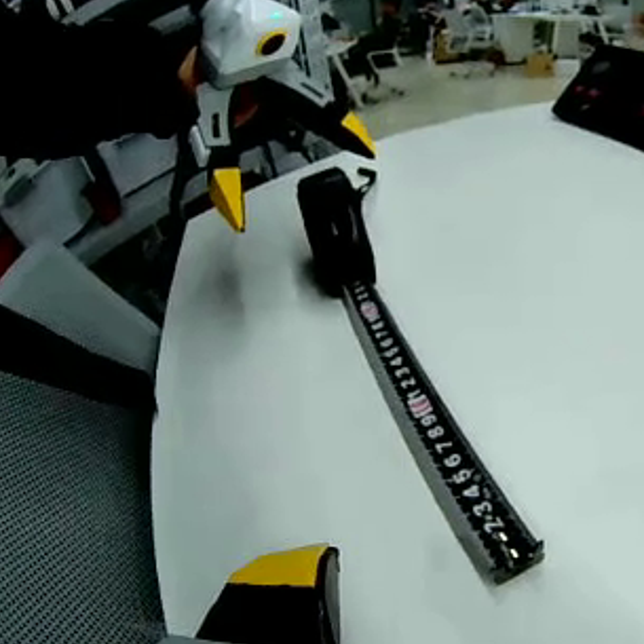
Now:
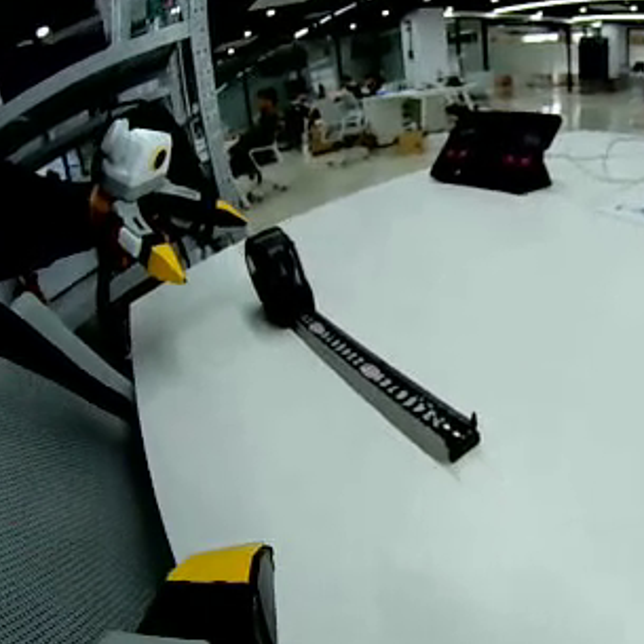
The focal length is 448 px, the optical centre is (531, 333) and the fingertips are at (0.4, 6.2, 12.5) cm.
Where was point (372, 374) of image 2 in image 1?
[407, 385]
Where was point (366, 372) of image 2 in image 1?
[401, 380]
